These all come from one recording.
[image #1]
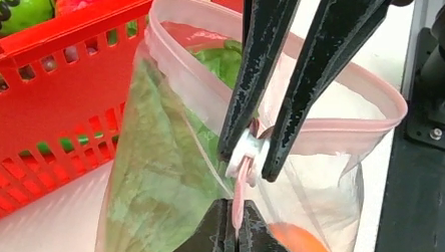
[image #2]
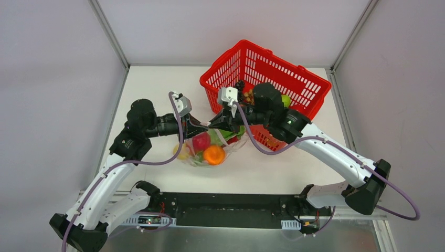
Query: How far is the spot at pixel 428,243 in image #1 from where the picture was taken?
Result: About 441 mm.
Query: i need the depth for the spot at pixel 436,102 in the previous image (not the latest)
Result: About 539 mm.
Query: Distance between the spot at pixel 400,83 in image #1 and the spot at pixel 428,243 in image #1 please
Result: About 222 mm.
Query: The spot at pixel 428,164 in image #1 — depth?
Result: About 495 mm.
